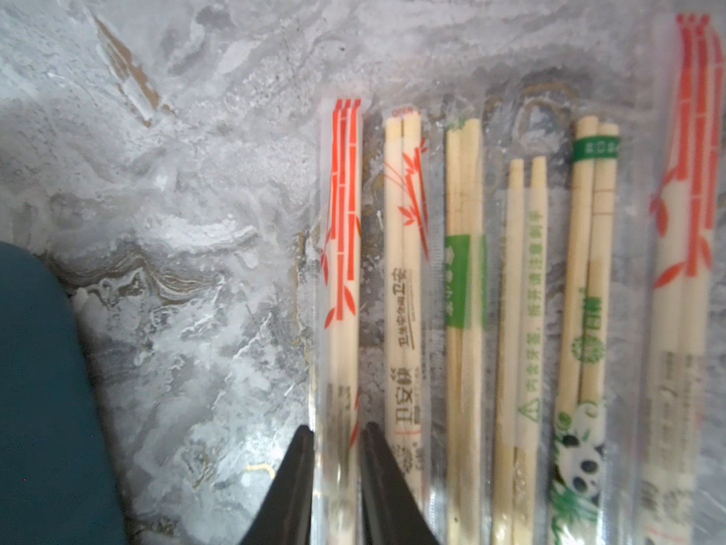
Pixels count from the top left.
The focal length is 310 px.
- the surface at (x=533, y=484) camera distance: 102 mm
- distance between the surface at (x=34, y=55) and the counter at (x=157, y=236): 103 mm
- the counter at (x=157, y=236) distance from lens: 121 mm
- the surface at (x=175, y=250) camera range: 120 mm
- true distance the surface at (x=467, y=29) to the surface at (x=533, y=484): 140 mm
